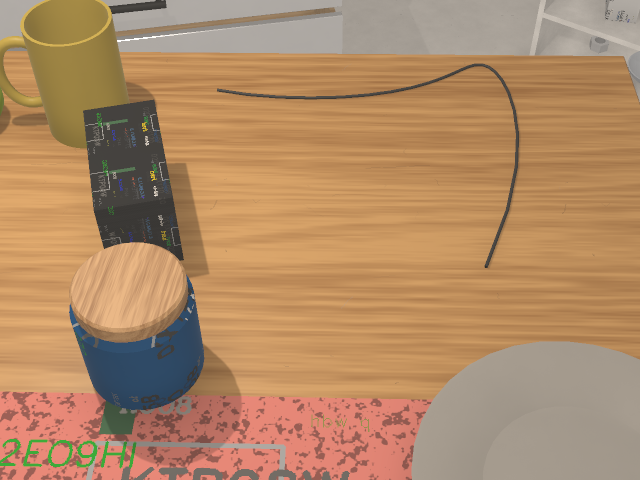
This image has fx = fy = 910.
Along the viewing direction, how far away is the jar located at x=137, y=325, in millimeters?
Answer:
588 millimeters
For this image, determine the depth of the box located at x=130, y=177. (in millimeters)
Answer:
714 millimeters
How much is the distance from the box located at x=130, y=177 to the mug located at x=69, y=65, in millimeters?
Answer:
137 millimeters
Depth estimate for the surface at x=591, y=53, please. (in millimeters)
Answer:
2086 millimeters
